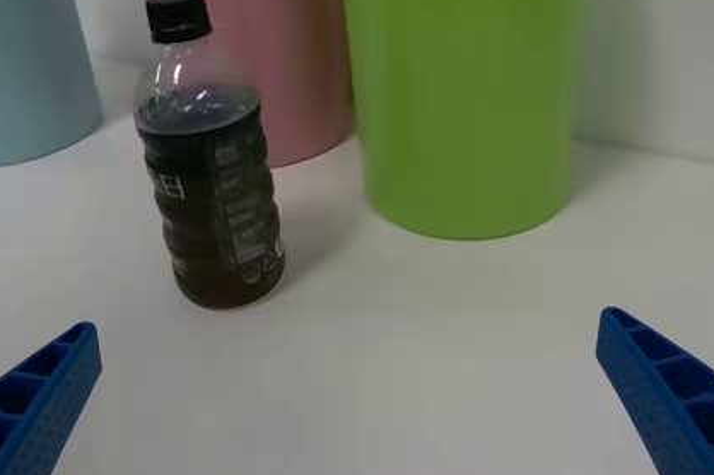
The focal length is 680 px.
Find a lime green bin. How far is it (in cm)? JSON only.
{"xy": [467, 46], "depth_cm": 37.9}
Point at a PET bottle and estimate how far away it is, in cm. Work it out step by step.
Position in the image: (212, 161)
Edges: (143, 157), (265, 138)
Apparent size = √((265 - 143)² + (157 - 138)²) = 123 px
Real size ≈ 6.6 cm
Distance from the camera = focal length · real size / apparent size = 680 · 6.6 / 123 = 36.5 cm
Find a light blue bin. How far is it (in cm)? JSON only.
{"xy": [4, 19], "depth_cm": 55.0}
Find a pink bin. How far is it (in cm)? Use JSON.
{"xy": [253, 5], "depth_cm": 49.2}
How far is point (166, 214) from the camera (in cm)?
37.8
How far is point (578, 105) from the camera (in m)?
0.54
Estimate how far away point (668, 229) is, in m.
0.43
